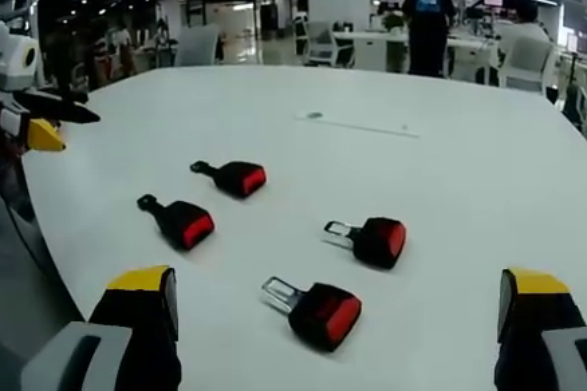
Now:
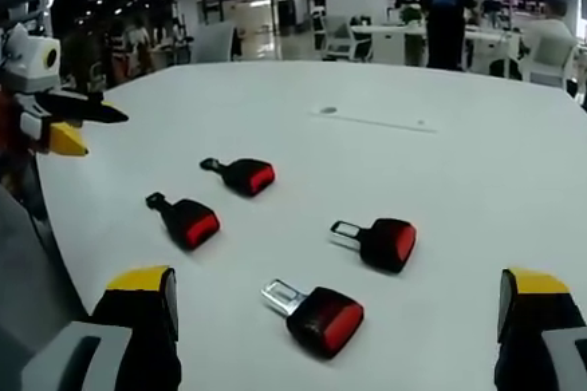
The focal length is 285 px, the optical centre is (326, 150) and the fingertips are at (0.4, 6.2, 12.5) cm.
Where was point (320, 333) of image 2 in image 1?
[321, 327]
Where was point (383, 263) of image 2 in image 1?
[376, 260]
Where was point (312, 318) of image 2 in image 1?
[313, 313]
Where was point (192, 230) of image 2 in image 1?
[188, 231]
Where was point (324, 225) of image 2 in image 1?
[318, 225]
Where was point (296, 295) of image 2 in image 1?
[295, 292]
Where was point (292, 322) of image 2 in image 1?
[293, 317]
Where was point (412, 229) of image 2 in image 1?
[402, 227]
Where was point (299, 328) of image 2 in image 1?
[300, 323]
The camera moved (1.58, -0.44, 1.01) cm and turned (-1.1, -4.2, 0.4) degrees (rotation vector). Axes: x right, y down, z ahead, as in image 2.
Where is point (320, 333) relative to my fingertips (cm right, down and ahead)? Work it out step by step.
In image 1: (321, 327)
Lens distortion: noticeable, but triangulation still works here
Corrected for the turn = (321, 327) rotated by (1.1, 4.2, -0.4) degrees = (343, 320)
Parallax in x = 343 - 320 = 23 px
Pixels from centre = 343 - 326 = 17 px
Depth = (focal length × move right - pixels from centre × move ahead) / parallax = (285 × 1.58 - 17 × 1.01) / 23 = (450.3 - 17.17) / 23 = 433.13 / 23 = 18.8 cm
Right of the camera ≈ -0.5 cm
Down from the camera ≈ 14.2 cm
Offset = (right, down, depth) - fingertips = (-0.5, 14.2, 18.8) - (0.4, 6.2, 12.5) = (-0.9, 8.0, 6.3) cm
Between the fingers? no
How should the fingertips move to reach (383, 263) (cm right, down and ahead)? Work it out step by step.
In image 1: (376, 260)
Lens distortion: too large to triangulate
Depth by eye ≈ 25.6 cm
Right of the camera ≈ 5.5 cm
Down from the camera ≈ 10.9 cm
Offset = (right, down, depth) - fingertips = (5.5, 10.9, 25.6) - (0.4, 6.2, 12.5) = (5.1, 4.7, 13.1) cm
Between the fingers? no
